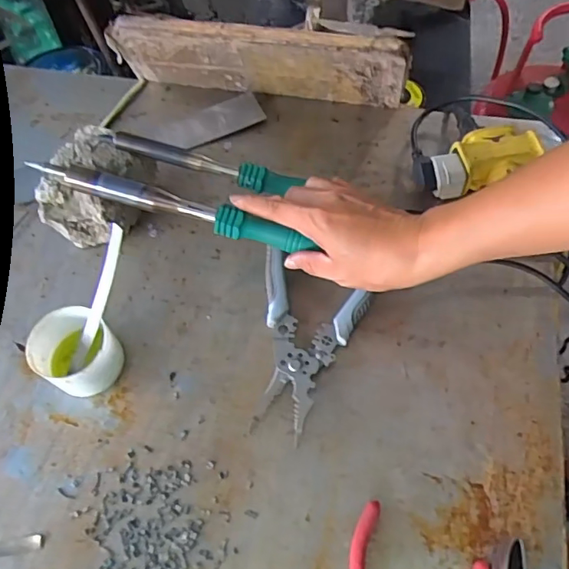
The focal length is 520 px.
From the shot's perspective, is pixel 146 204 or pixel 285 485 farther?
pixel 146 204

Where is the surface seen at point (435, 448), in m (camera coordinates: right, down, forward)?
(0.123, 0.133, 0.424)

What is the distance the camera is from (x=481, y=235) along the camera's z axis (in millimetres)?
375

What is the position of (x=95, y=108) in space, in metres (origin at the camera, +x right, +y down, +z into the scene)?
(-0.230, -0.214, 0.632)

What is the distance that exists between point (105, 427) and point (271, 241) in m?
0.219

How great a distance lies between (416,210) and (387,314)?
12.4 cm

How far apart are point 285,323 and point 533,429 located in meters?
0.224

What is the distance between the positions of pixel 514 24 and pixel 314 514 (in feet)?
6.507

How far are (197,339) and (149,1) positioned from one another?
1.655 meters

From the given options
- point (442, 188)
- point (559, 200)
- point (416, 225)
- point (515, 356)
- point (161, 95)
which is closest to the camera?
point (559, 200)

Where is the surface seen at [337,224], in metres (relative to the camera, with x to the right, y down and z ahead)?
(0.041, -0.047, 0.408)

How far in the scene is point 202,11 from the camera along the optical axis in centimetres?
175.9

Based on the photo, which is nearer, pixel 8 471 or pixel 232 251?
pixel 8 471

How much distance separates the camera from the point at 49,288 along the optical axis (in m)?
0.518

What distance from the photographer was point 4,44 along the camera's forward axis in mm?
1318

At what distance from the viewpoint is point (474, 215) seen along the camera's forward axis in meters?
0.376

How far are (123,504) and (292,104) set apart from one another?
46.3cm

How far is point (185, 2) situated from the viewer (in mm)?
1756

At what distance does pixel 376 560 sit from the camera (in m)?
0.388

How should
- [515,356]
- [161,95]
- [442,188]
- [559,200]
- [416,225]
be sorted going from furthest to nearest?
[161,95] > [442,188] > [515,356] > [416,225] > [559,200]

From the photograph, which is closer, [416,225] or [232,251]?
[416,225]

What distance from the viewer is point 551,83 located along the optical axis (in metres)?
0.983

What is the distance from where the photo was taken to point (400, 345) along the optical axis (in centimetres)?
46.9
